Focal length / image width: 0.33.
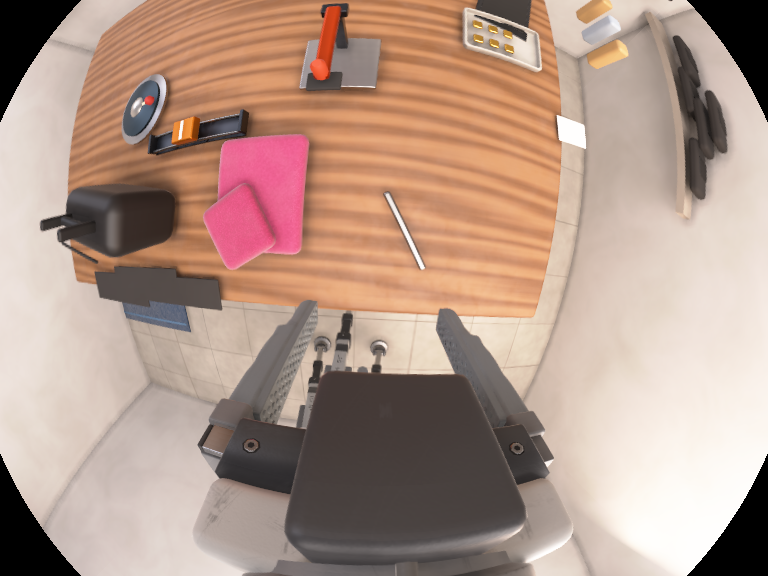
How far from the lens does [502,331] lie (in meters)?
1.36

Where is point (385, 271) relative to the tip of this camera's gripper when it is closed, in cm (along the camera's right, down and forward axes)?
(0.7, -5.0, 30.6)

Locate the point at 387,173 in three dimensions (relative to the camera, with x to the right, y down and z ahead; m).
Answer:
(0.006, -0.202, 0.414)

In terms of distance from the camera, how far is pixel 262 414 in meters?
0.07

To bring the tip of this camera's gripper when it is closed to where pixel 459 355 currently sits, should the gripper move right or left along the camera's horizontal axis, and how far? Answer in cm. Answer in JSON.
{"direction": "right", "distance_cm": 4.2}

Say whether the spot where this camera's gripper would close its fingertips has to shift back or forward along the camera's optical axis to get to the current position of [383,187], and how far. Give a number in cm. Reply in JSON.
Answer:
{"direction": "forward", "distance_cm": 25.5}

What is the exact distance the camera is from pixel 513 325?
4.439ft

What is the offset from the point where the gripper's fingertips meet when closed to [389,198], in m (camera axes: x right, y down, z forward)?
(0.014, -0.174, 0.252)

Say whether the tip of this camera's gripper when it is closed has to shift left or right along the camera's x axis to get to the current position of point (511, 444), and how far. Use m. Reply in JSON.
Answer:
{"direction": "right", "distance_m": 0.038}

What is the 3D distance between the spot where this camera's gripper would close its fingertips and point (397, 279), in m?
0.32

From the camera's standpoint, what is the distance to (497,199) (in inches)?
17.02

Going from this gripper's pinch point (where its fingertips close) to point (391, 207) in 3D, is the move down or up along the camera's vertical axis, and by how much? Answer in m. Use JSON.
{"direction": "up", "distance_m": 0.159}

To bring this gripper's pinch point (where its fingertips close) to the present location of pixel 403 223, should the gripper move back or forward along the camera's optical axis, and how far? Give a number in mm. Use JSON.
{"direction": "forward", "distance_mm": 268}

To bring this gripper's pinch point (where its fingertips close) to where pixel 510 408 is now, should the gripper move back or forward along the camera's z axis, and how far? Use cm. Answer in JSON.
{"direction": "back", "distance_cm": 9.0}

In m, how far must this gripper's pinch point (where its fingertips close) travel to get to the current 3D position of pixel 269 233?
0.31

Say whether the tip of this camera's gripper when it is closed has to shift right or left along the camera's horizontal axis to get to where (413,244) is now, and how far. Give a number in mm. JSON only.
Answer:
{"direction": "right", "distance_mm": 57}

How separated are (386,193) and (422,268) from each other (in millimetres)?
152

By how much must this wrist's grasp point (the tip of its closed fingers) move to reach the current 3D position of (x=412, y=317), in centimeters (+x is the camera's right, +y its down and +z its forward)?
(15.3, 13.6, 113.9)
